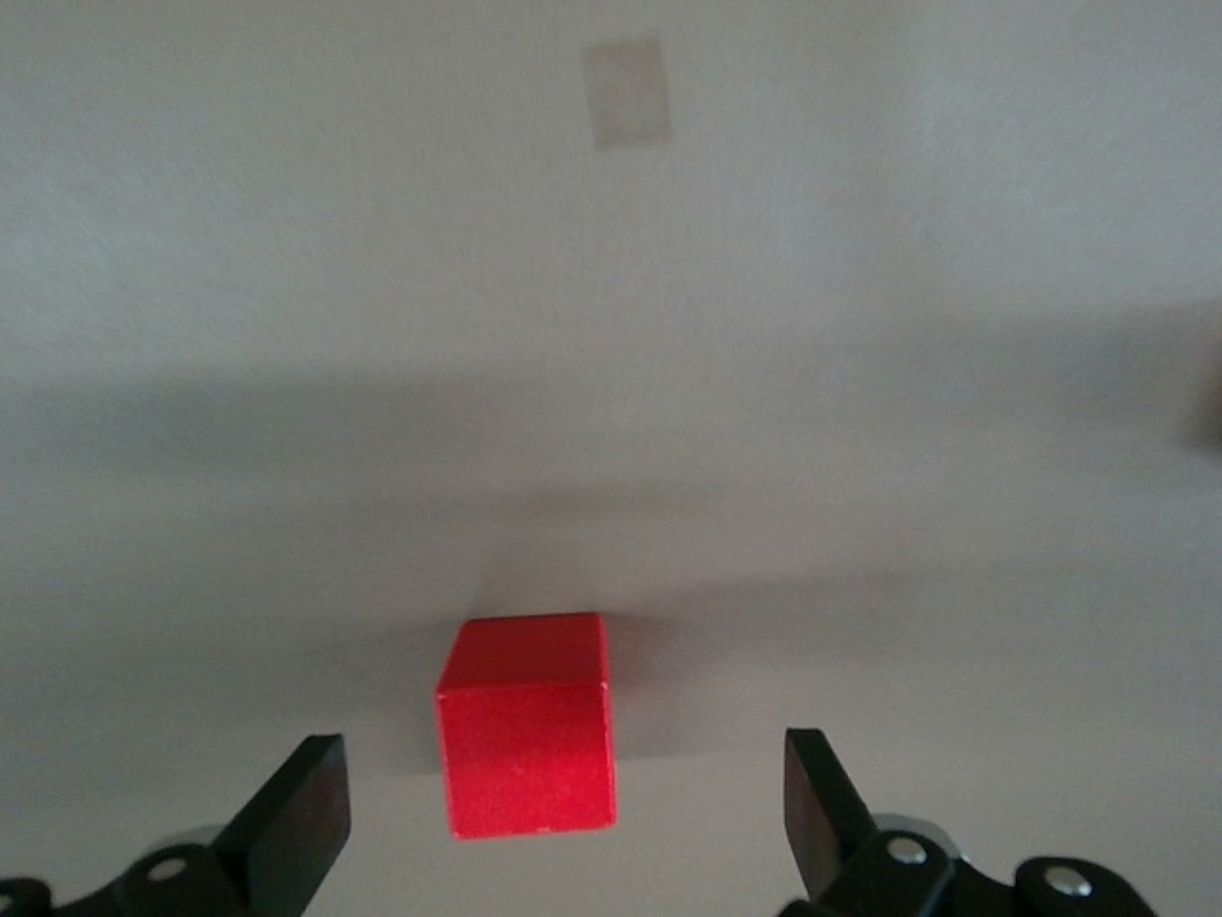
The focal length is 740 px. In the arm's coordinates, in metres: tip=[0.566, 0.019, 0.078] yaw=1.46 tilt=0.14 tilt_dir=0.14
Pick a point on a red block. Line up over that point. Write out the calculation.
Red block: at (524, 688)
Going straight down, the gripper lands at: (577, 596)
Error right in the image ~ -0.015 m
Error up in the image ~ -0.010 m
Image right, in the arm's axes = (cos(yaw), sin(yaw)) = (cos(1.46), sin(1.46)) = (0.111, 0.994)
Image up, in the arm's axes = (-sin(yaw), cos(yaw)) = (-0.994, 0.111)
Move = error right * image right + error up * image up = -0.015 * (0.111, 0.994) + (-0.010) * (-0.994, 0.111) = (0.008, -0.016) m
Target = tip + move = (0.566, 0.019) + (0.008, -0.016) = (0.574, 0.003) m
Distance to move = sqrt(0.008**2 + (-0.016)**2) = 0.018 m
Already lined up (within 0.02 m)? 0.018 < 0.02, so yes
